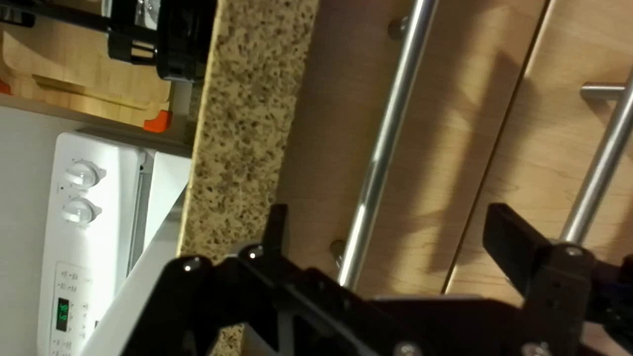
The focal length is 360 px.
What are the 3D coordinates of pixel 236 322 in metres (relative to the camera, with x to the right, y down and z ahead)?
(-0.026, 0.046, 0.116)

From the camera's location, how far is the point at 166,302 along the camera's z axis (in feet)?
0.301

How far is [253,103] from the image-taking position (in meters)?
0.154

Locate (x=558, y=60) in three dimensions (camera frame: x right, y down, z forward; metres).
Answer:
(0.141, -0.070, 0.214)

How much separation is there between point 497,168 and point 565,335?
16.7cm

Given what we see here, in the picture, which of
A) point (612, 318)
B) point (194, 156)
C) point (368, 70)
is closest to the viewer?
point (612, 318)

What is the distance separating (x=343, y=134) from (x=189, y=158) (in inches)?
21.32

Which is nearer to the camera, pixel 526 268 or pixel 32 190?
pixel 526 268

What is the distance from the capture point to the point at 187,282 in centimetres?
9.9

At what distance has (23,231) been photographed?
2.396ft

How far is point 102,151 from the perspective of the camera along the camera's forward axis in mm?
666

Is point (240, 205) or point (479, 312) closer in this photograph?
point (479, 312)

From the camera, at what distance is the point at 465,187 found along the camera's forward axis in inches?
8.80

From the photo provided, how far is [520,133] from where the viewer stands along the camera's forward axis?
0.222 m

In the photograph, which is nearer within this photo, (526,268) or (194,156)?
(526,268)

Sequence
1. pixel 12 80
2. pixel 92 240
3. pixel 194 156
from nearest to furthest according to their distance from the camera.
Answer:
pixel 194 156, pixel 12 80, pixel 92 240

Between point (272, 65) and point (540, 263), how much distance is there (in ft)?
0.407

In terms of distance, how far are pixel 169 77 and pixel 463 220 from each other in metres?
0.224

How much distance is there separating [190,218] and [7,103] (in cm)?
72.6

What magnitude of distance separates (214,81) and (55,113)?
0.688m

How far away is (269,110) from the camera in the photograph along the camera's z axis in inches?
6.14

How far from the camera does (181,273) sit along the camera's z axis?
102 mm

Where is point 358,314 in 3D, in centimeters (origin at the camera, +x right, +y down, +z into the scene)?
(0.9, 3.1, 8.1)
